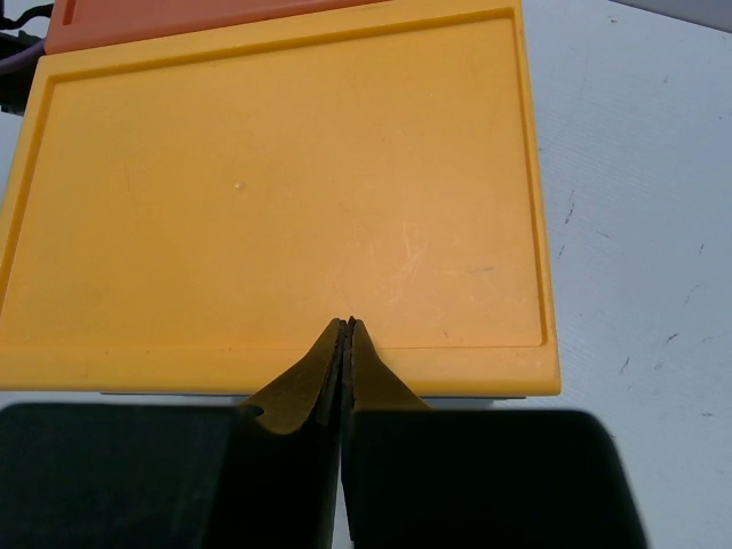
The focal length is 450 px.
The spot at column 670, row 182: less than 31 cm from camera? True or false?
False
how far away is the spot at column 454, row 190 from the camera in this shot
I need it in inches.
6.4
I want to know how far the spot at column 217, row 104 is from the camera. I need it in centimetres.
19.6
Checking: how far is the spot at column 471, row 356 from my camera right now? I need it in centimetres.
14.5
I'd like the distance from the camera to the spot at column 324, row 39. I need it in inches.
7.6
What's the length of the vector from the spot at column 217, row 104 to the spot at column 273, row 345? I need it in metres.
0.111
